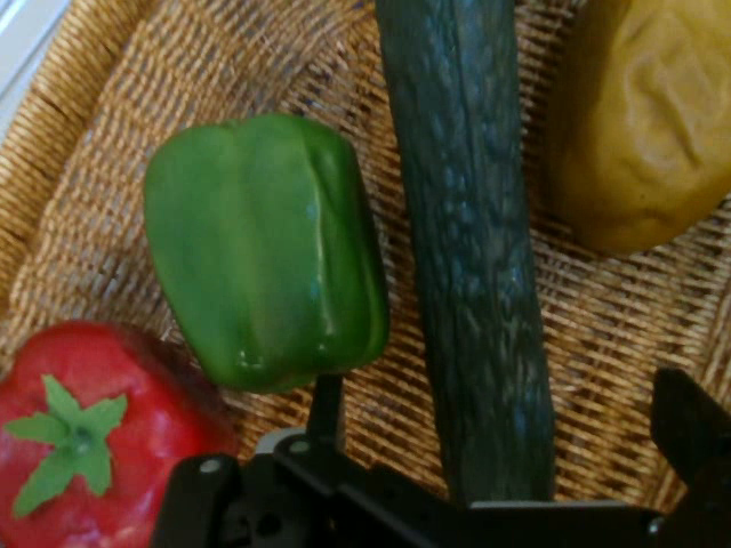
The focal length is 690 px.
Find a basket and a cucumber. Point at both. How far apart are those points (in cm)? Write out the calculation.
Basket: at (91, 137), depth: about 23.4 cm
Cucumber: at (470, 228), depth: about 19.0 cm
Offset in the image plane: about 12.5 cm
Depth offset = 23.4 - 19.0 = 4.4 cm
Total distance = sqrt(offset in the image plane^2 + depth offset^2) = sqrt(12.5^2 + 4.4^2) = 13.3 cm
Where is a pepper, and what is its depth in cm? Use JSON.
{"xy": [268, 246], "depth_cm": 19.9}
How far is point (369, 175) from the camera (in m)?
0.26
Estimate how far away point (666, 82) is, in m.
0.19
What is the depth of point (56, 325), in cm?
21.4
